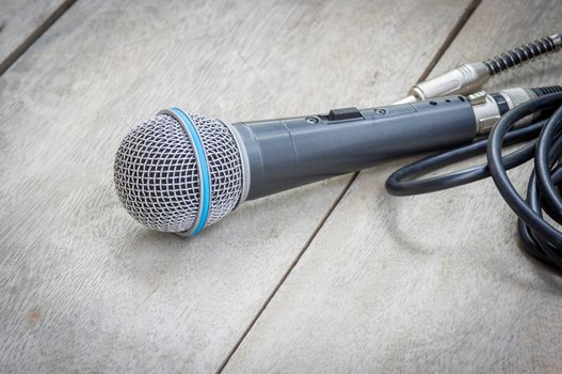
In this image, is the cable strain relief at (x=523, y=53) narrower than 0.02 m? Yes
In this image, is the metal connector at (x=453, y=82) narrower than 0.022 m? Yes
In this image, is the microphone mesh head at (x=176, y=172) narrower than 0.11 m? Yes
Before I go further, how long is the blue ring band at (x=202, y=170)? 1.8 in
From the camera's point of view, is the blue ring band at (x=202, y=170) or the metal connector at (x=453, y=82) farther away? The metal connector
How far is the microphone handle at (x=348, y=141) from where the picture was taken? 16.8 in
